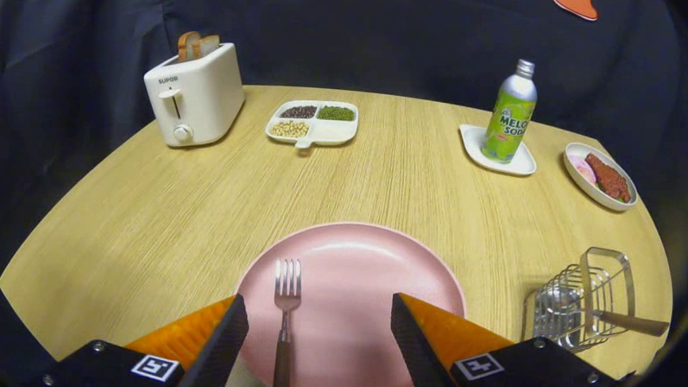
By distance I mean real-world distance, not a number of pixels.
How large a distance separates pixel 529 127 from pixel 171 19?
42.93 inches

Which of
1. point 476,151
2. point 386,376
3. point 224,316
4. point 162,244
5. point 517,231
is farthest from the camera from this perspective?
point 476,151

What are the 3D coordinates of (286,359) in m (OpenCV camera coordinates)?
(-0.040, 0.142, 0.172)

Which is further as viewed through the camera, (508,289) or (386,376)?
(508,289)

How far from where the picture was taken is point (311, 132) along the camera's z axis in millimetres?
448

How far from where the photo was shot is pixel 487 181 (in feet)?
1.272

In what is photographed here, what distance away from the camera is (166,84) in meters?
0.341

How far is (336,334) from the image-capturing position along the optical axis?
218mm

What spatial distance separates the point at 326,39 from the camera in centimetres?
63.2

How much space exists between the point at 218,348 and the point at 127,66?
961 millimetres

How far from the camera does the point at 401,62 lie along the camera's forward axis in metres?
0.632

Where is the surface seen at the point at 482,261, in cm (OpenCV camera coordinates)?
(15.7, 8.7, 28.3)

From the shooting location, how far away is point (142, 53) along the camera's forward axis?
0.614 metres

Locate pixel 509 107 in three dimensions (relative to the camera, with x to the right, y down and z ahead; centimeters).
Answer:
(24.9, -14.3, 35.0)

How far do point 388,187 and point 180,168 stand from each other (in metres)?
0.323

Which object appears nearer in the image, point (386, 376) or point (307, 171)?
point (386, 376)

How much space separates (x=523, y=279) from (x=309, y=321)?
0.236 m

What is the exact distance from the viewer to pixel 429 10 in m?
0.505

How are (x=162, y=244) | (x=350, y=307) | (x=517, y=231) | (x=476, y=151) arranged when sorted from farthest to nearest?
1. (x=476, y=151)
2. (x=517, y=231)
3. (x=162, y=244)
4. (x=350, y=307)

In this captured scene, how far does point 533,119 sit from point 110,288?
96.1 centimetres

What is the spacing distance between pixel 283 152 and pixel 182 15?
73.0cm

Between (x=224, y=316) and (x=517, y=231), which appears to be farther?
(x=517, y=231)

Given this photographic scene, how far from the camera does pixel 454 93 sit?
2.141ft
